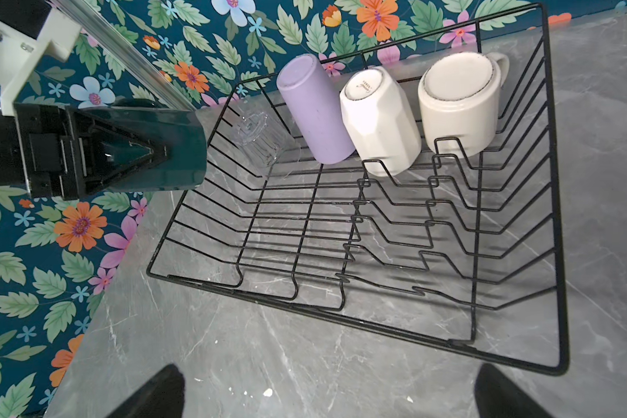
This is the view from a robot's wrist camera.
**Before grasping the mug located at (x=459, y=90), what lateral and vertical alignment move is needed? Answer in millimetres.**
Correction is 140 mm to the right and 58 mm up.

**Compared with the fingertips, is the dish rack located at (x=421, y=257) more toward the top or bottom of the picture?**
The dish rack located at (x=421, y=257) is nearer the top of the picture than the fingertips.

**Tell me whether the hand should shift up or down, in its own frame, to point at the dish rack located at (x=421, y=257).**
In gripper coordinates, the vertical direction toward the dish rack located at (x=421, y=257) is down.

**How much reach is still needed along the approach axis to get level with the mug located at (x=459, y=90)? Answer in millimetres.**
It's 262 mm.

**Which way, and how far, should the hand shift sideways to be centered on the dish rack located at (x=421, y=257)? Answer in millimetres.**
It's 117 mm to the right.

